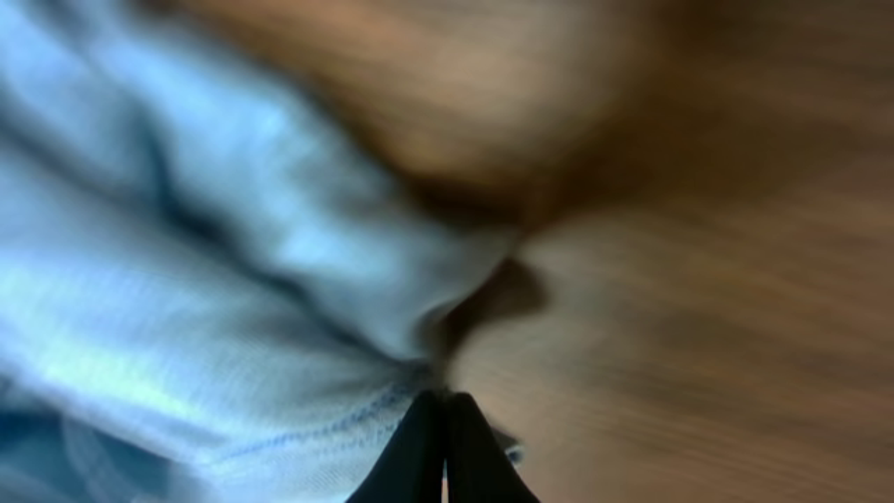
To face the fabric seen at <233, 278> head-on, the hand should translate 56 millimetres to the left and 13 millimetres up.
